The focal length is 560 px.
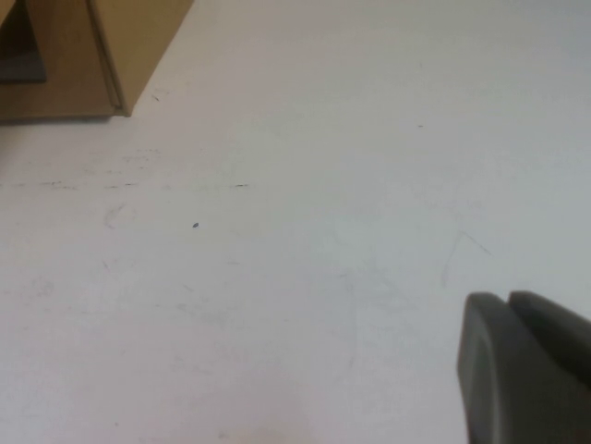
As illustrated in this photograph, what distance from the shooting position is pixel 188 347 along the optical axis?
0.27 metres

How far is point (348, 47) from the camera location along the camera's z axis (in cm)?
52.1

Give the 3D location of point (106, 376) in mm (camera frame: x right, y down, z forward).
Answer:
(-84, 69, 260)

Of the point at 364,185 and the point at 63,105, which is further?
the point at 63,105

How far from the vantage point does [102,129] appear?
16.96 inches

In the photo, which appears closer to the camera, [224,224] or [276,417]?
[276,417]

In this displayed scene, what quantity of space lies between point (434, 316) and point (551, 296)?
6.0 centimetres

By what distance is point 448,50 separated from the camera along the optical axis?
50.3cm

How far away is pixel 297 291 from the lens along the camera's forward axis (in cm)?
29.2

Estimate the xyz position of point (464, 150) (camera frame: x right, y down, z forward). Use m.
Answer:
(0.120, -0.053, 0.382)

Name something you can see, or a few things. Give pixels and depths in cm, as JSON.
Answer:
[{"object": "box", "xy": [112, 55], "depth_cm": 40.9}]

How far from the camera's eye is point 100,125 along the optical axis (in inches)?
17.17

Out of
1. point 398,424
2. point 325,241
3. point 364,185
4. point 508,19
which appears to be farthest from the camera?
point 508,19

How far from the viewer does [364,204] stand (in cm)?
34.3

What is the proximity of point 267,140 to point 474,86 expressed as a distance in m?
0.18

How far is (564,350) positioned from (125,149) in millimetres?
365

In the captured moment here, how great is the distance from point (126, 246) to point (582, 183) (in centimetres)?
27.9

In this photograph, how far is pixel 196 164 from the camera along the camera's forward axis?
389 mm
